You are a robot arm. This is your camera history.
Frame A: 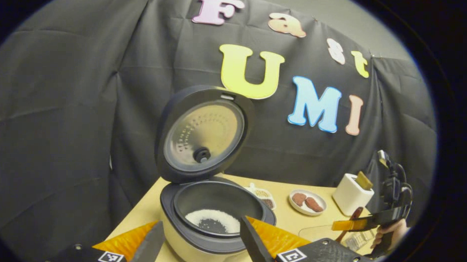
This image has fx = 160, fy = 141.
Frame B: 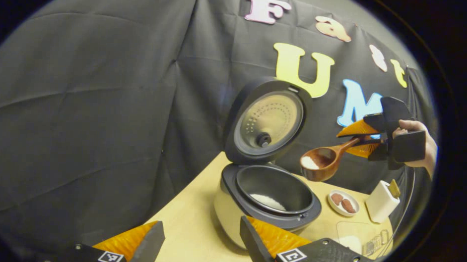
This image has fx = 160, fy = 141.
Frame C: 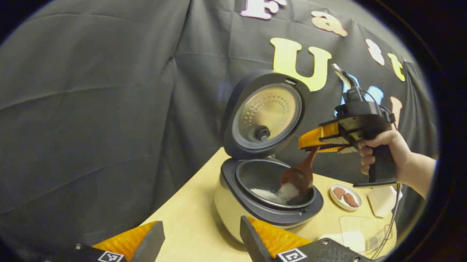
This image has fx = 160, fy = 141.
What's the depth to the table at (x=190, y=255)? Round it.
0.23 m
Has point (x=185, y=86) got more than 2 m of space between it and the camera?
no
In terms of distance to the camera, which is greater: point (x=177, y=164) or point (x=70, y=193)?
point (x=177, y=164)
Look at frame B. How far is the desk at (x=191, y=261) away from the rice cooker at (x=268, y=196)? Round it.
0.33 m
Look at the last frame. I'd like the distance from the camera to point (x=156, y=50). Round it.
0.65 m
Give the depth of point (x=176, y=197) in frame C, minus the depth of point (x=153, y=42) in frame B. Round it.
-0.19 m
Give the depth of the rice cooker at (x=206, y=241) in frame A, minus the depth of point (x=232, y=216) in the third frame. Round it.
-0.08 m
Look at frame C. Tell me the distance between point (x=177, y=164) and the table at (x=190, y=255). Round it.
0.81 m
